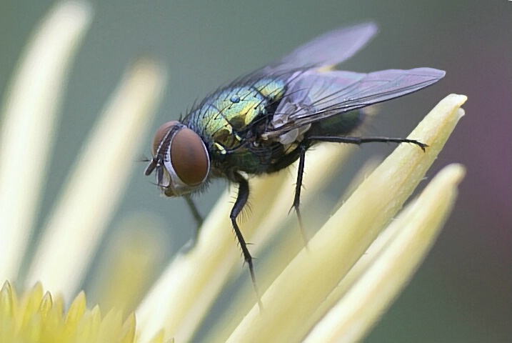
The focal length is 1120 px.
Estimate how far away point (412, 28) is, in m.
0.048
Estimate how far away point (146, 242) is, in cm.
3.8
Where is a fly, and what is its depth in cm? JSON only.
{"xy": [278, 119], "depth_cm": 3.7}
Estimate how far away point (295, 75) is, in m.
0.038
